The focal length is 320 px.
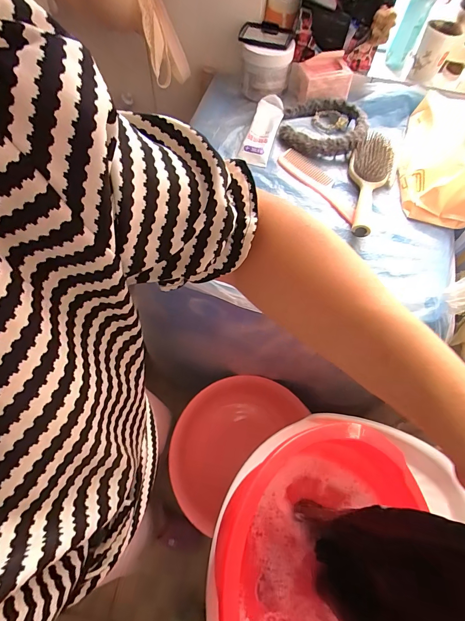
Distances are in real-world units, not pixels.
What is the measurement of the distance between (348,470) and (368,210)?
451 millimetres

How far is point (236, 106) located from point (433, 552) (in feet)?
2.606

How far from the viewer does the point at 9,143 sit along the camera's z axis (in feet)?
0.445

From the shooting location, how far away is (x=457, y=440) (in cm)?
16.2

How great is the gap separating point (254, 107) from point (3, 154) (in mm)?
655

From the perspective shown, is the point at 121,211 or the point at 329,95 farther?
the point at 329,95

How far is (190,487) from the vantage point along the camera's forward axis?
776 millimetres

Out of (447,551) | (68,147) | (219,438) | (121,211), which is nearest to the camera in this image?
(68,147)

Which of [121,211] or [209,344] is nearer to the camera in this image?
[121,211]

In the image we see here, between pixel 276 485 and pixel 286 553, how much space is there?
0.096m

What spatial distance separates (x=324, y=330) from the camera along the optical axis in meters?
0.228

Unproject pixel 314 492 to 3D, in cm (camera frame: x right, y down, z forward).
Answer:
(14.2, 31.4, 55.5)

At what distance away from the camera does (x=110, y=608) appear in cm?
103.8

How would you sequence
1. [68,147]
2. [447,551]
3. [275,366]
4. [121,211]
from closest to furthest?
[68,147] < [121,211] < [447,551] < [275,366]

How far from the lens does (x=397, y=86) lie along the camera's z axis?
63.9 centimetres

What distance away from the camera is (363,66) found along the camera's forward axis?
0.649 metres

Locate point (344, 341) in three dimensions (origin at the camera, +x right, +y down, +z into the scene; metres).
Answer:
(0.076, 0.021, 0.218)

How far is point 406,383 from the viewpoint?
0.183m

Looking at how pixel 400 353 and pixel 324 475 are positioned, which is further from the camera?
pixel 324 475

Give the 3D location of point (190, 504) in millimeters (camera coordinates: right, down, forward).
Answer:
(-97, 453, 756)

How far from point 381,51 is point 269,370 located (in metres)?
0.737

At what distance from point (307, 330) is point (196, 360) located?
648 mm

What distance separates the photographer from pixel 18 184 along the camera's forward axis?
14.4 cm
